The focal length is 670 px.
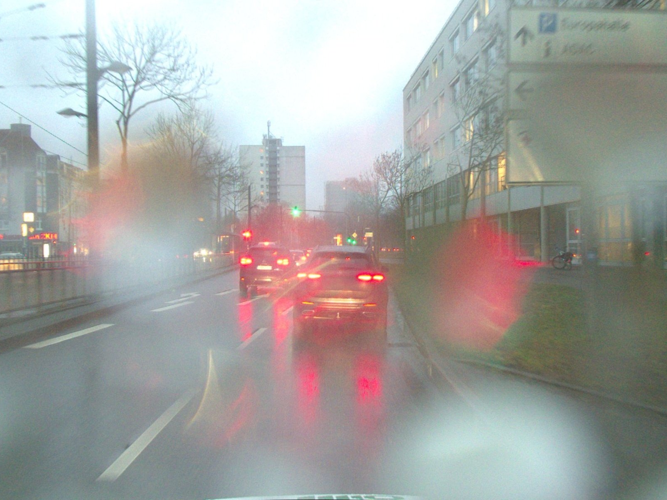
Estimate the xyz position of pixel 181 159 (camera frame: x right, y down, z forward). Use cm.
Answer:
(-825, -466, 3620)

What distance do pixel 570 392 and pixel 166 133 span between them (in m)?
33.5

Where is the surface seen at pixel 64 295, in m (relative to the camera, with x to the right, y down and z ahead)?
(-5.94, 0.96, 14.75)

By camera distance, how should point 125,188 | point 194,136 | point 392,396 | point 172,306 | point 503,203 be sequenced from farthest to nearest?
point 194,136 > point 125,188 > point 172,306 > point 392,396 > point 503,203

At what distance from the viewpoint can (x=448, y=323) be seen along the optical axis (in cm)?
1274

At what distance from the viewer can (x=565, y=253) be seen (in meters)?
30.1

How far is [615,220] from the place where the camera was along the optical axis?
29.6 metres

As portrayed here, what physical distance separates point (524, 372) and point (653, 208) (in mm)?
18275

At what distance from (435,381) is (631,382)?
3196 millimetres

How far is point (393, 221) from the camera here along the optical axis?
12.3m

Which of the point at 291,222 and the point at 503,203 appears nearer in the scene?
the point at 503,203

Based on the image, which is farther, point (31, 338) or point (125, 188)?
point (125, 188)

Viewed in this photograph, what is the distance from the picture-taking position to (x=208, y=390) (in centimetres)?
740

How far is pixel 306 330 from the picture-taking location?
40.1 feet

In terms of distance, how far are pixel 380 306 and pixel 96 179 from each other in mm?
9346

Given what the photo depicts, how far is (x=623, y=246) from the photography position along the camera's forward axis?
26.8m

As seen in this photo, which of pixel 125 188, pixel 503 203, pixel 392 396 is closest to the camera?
pixel 503 203

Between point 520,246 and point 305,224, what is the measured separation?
32114 mm

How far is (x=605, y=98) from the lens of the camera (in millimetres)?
10031

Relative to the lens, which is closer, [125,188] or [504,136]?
[504,136]

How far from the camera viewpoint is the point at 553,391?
7.36 meters

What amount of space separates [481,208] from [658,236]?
1629cm

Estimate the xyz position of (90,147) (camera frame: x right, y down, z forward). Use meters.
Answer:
(-6.45, -2.58, 17.66)
